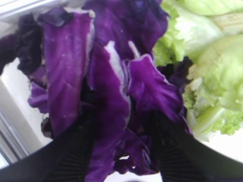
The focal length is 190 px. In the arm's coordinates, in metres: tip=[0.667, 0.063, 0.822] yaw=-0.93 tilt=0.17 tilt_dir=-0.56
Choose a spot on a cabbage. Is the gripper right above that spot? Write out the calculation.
Cabbage: pixel (110, 114)
Going straight down, the gripper lands at: (123, 125)
Offset right in the picture ≈ -0.009 m
Offset up in the picture ≈ 0.010 m
Picture right, in the arm's axes = (cos(yaw), sin(yaw)) = (cos(-0.93), sin(-0.93)) = (0.598, -0.802)
Picture up, in the arm's axes = (-sin(yaw), cos(yaw)) = (0.802, 0.598)
Move = offset right · picture right + offset up · picture up = -0.009 · (0.598, -0.802) + 0.010 · (0.802, 0.598) = (0.003, 0.013) m
Goal = tip + move = (0.667, 0.063) + (0.003, 0.013) = (0.670, 0.076) m
Distance to move = √(0.003² + 0.013²) = 0.013 m
Lined up (within 0.02 m)? 0.013 < 0.02, so yes
